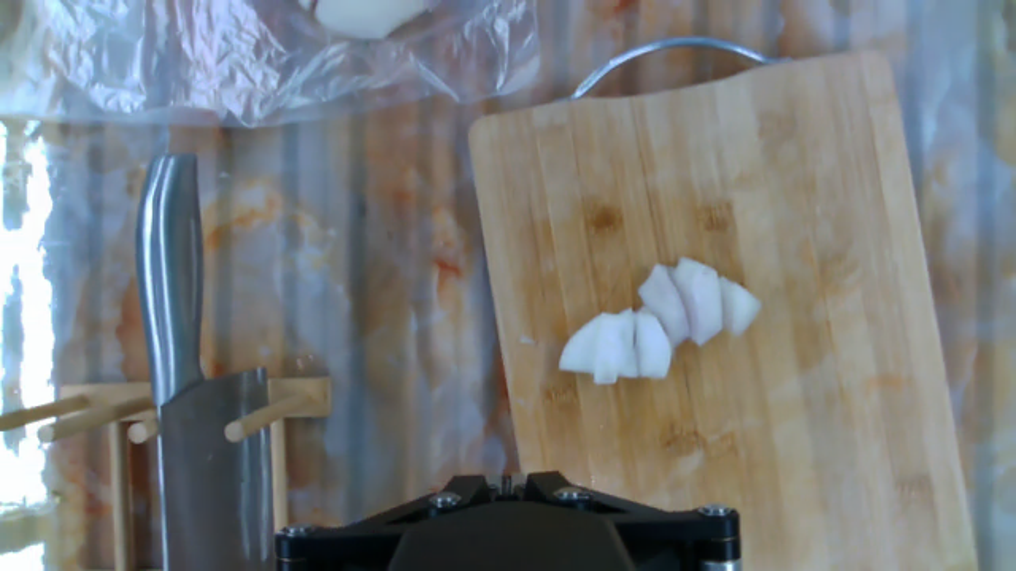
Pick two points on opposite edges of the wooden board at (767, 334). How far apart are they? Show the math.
Physical span ≈ 23.8 cm
Opposite edges: (508, 378), (932, 307)
Apparent span = √((932 − 508)² + (378 − 307)²) = 430 px
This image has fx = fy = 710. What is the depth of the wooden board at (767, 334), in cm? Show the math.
Distance from the camera = focal length × physical span / apparent span = 710 × 23.8 / 430 = 39.3 cm
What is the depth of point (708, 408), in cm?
40.1
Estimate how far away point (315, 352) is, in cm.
42.8
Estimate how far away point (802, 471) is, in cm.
39.9
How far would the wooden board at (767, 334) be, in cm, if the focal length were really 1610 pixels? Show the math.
Distance from the camera = focal length × physical span / apparent span = 1610 × 23.8 / 430 = 89.1 cm
